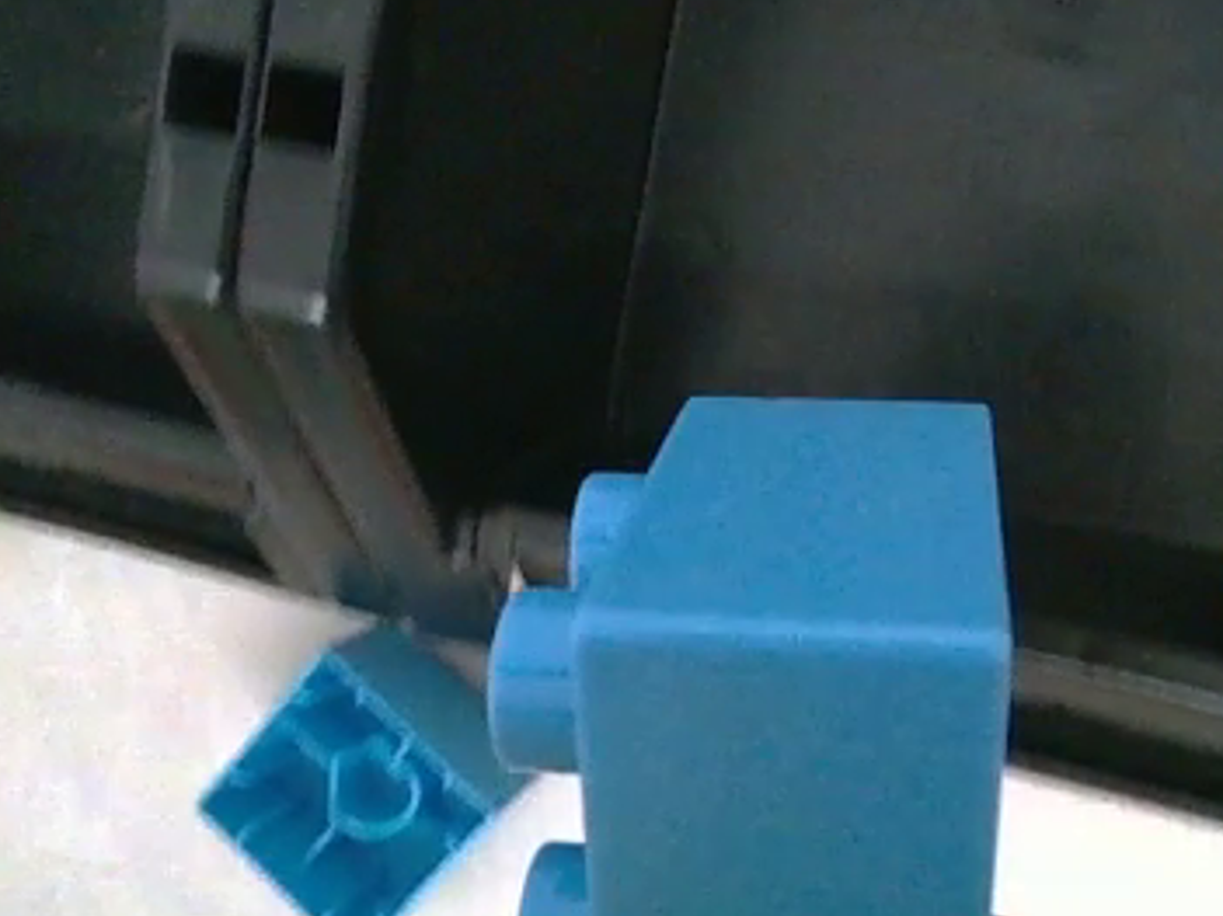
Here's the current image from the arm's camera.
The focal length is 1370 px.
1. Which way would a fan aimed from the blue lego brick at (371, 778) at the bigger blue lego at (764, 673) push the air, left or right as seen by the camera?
right
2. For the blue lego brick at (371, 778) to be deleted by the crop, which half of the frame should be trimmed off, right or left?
left
